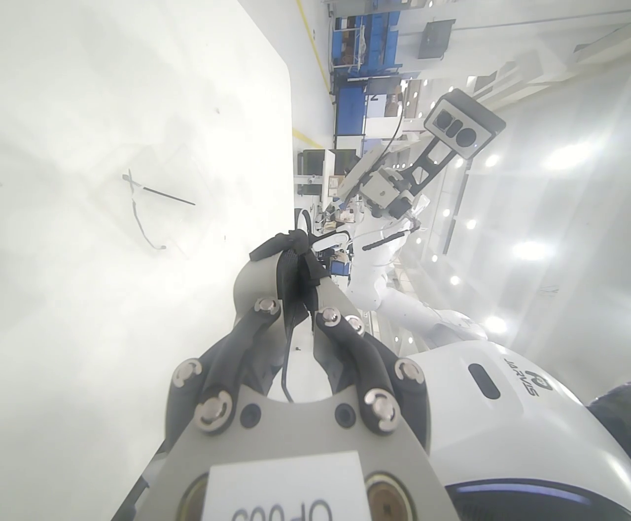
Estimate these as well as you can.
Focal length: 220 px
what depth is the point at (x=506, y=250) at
about 441.9 centimeters
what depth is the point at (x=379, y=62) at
about 425.1 centimeters
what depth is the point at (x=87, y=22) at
about 18.5 centimeters
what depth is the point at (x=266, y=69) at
about 51.9 centimeters
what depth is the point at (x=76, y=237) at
about 18.8 centimeters
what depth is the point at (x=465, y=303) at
about 528.1 centimeters
